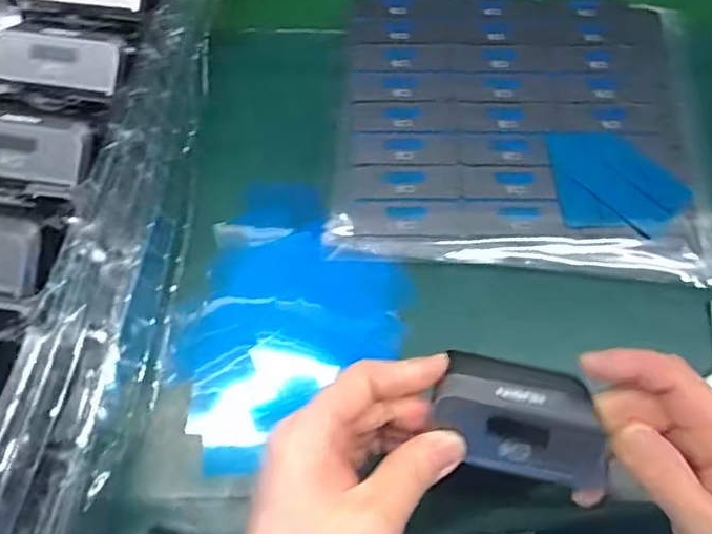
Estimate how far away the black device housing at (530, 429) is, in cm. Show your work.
Opposite edges: (431, 398), (606, 442)
Actual size ~ 7.9 cm
Size in the image = sqrt((606 - 431)**2 + (442 - 398)**2) = 180 px
Focal length ~ 640 px
Distance from the camera = focal length * actual size / size in the image = 640 * 7.9 / 180 = 28.1 cm
